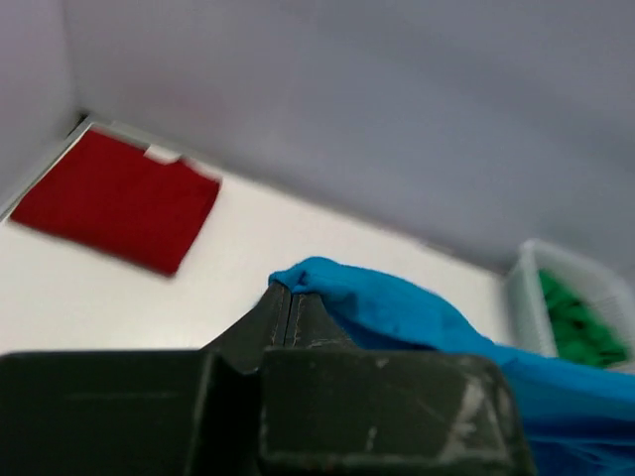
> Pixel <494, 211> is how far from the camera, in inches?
30.6 in
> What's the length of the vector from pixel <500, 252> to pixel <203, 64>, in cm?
71.3 cm
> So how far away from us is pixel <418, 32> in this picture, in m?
0.551 m
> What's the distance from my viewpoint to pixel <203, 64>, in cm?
64.4 cm
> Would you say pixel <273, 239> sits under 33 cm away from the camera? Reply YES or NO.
NO
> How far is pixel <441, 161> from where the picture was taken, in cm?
70.8 cm
